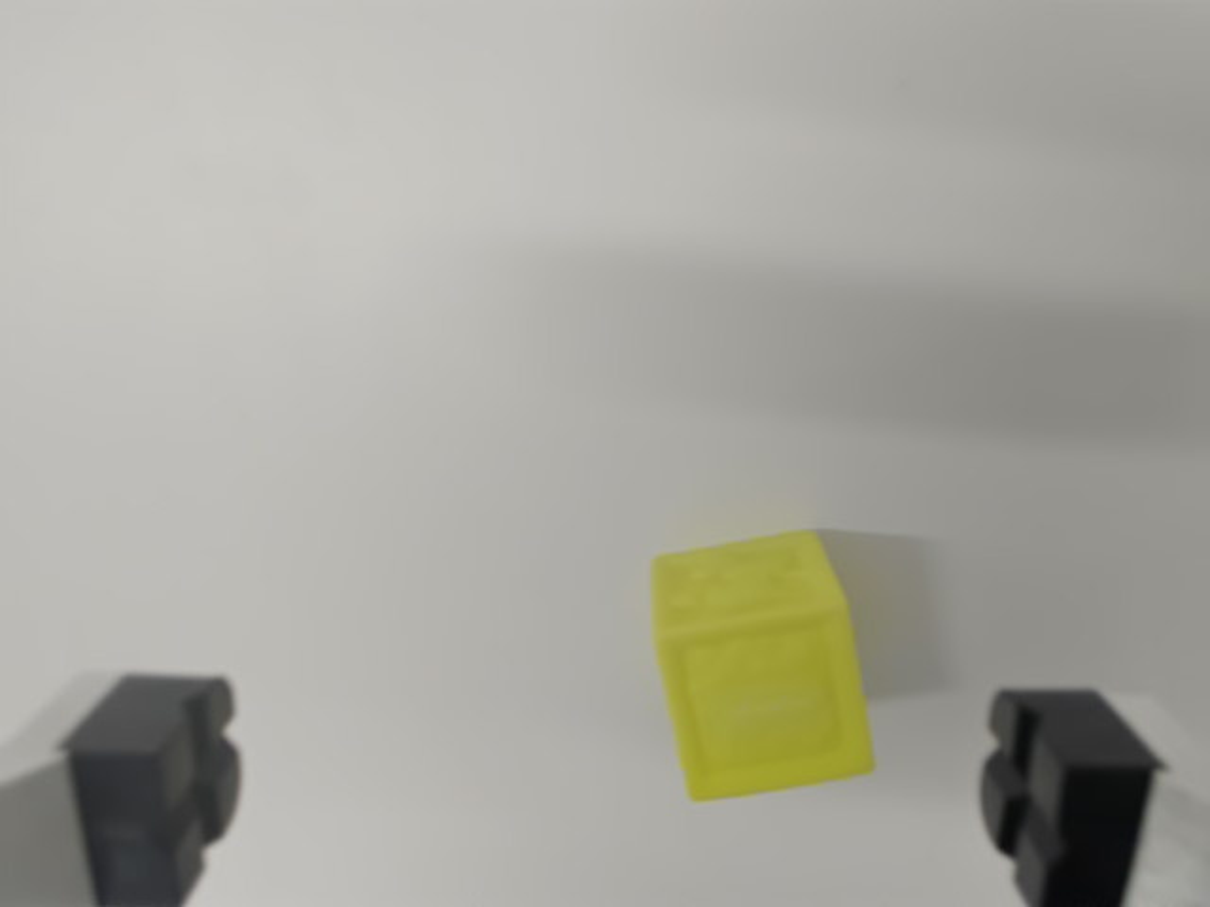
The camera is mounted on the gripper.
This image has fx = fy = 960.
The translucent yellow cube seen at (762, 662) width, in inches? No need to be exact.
around 2in
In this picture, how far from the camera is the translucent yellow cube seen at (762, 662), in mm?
around 264mm
